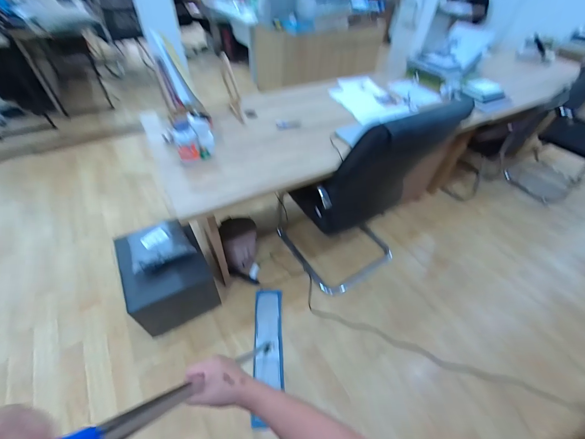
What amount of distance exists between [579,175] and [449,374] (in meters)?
1.95

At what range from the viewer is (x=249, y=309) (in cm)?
139.1

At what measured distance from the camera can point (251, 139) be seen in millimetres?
1356

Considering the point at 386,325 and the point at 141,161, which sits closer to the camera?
the point at 386,325

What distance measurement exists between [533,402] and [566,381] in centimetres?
25.3

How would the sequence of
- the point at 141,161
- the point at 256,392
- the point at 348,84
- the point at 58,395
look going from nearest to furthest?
the point at 256,392
the point at 58,395
the point at 348,84
the point at 141,161

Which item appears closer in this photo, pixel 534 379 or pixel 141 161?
pixel 534 379

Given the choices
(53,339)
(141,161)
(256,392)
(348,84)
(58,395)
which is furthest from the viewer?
(141,161)

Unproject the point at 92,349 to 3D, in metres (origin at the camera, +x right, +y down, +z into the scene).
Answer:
(-0.946, 0.617, 1.223)

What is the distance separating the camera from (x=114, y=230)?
168.1cm

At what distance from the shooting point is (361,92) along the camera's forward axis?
163.7 centimetres

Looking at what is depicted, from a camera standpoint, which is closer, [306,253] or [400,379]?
[400,379]

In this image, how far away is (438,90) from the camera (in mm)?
1673

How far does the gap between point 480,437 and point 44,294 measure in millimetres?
2164

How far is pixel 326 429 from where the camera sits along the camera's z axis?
0.36 meters

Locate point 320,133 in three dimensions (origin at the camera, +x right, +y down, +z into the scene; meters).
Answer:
(0.145, -0.441, 1.329)

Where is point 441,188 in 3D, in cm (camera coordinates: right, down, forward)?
(117.9, -24.6, 204.7)

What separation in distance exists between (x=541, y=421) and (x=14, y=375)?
2.27m

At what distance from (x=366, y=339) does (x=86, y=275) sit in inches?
61.52

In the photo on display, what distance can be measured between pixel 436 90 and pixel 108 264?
228.9cm

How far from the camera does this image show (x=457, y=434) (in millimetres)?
1061

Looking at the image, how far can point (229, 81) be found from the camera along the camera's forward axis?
48.37 inches

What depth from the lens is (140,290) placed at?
3.592 feet
